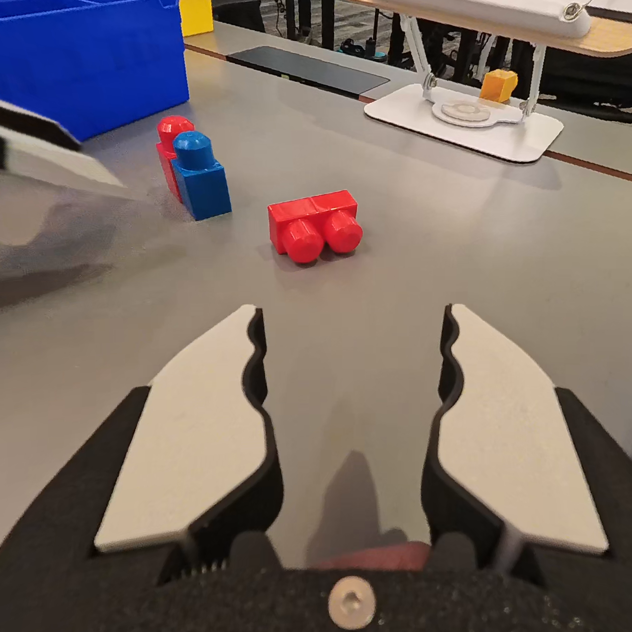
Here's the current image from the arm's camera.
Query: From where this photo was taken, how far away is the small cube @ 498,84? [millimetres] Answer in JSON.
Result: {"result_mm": 525}
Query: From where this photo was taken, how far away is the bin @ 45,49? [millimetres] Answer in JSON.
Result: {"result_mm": 369}
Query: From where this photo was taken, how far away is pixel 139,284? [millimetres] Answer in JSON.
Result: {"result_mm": 278}
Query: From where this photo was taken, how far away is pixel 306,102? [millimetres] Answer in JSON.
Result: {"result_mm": 527}
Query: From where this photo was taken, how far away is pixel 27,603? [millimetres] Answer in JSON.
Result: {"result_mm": 55}
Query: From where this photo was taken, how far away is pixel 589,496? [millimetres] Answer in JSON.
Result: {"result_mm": 60}
